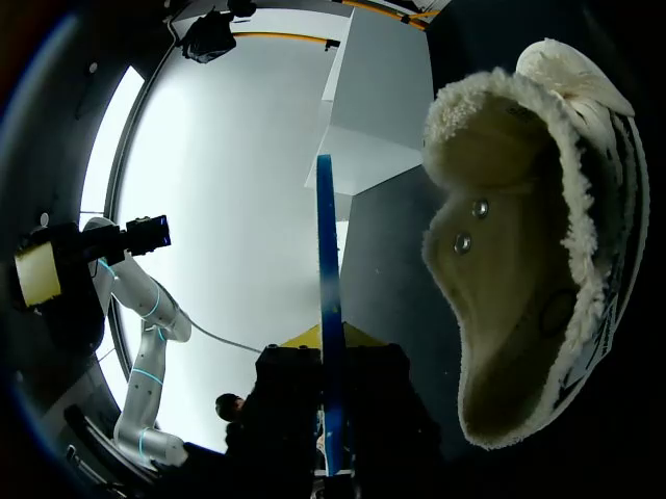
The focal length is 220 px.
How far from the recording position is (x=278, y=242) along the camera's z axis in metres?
1.425

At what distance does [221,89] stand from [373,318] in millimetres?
1810

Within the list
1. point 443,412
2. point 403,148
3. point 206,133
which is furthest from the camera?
point 206,133

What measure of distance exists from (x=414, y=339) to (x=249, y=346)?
1571 mm

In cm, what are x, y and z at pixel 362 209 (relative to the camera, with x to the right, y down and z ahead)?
(6.7, -9.0, 51.3)

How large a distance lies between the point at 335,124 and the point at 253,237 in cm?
129.4

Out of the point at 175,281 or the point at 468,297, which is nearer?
the point at 468,297

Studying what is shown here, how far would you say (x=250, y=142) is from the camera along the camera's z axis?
129.5 centimetres

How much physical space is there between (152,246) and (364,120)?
0.795ft

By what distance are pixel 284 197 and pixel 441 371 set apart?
4.487ft

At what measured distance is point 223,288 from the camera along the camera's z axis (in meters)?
1.383

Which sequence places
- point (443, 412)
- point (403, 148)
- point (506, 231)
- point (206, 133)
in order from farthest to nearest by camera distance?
point (206, 133) → point (403, 148) → point (443, 412) → point (506, 231)

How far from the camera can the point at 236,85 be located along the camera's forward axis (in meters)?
1.198

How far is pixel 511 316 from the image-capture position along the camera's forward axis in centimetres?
8.2

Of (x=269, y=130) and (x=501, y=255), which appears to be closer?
(x=501, y=255)

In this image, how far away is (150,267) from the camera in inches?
48.56

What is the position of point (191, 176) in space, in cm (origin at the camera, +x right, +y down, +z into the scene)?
(-99.7, -49.9, 124.5)

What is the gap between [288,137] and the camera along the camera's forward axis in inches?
52.67

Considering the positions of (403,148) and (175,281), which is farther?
(175,281)

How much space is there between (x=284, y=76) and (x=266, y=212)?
106.5 cm

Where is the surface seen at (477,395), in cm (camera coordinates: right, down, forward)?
(8.7, 9.0, 8.9)

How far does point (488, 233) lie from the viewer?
0.258ft

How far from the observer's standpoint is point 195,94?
1143mm
